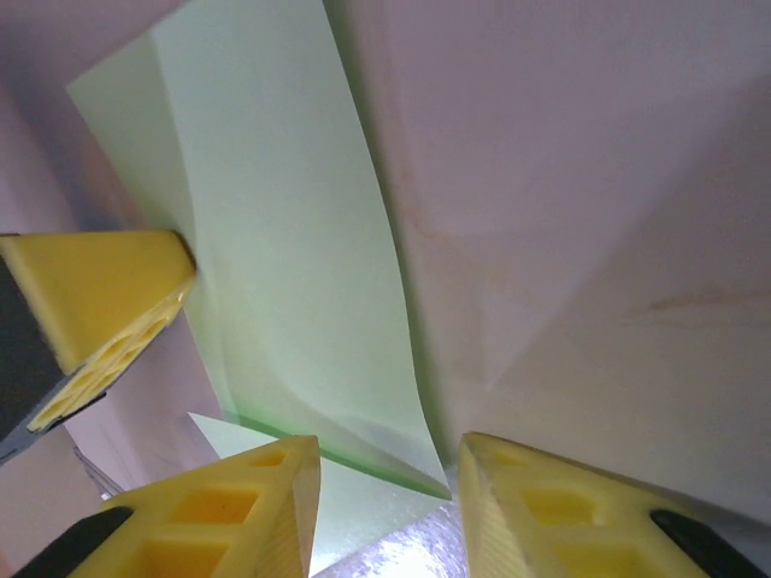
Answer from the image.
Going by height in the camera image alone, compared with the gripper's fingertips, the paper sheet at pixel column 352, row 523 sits lower.
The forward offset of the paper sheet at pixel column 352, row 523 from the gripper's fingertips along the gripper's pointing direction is 2.8 centimeters.
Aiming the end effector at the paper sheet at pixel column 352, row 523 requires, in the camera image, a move down.
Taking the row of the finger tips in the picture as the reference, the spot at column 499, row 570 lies below it.
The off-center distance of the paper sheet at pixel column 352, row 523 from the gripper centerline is 1.1 centimeters to the left.
